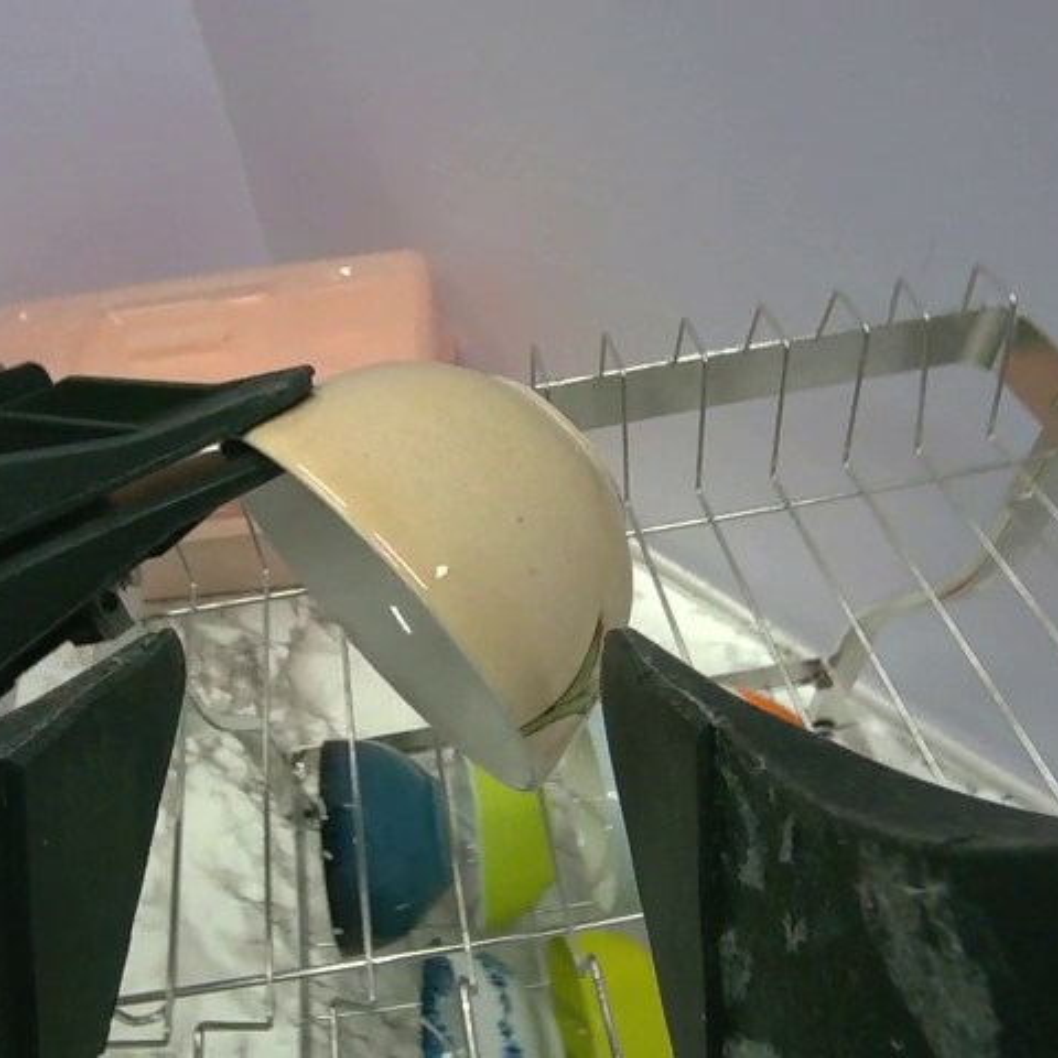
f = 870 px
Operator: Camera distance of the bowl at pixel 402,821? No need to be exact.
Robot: 0.47 m
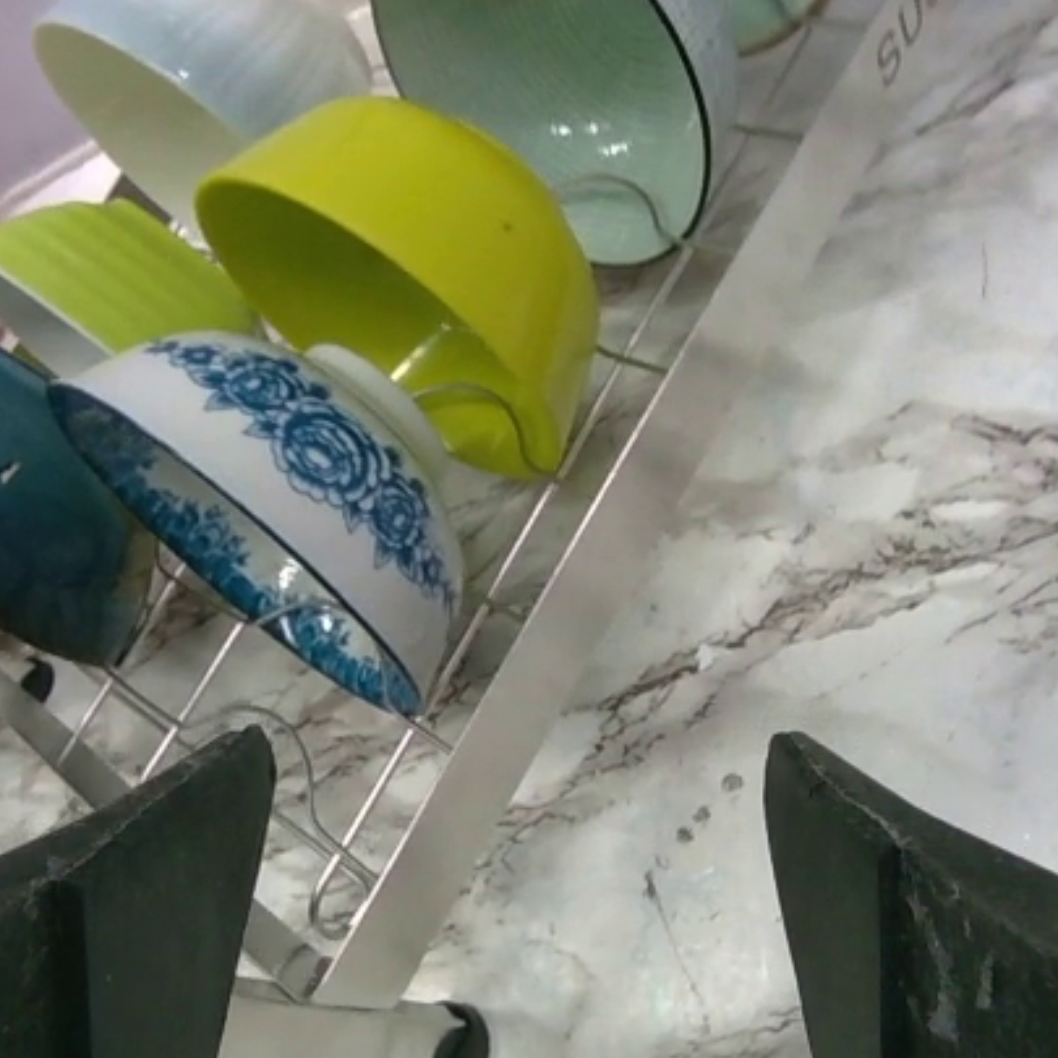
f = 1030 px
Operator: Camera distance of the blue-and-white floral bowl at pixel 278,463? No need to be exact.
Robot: 0.21 m
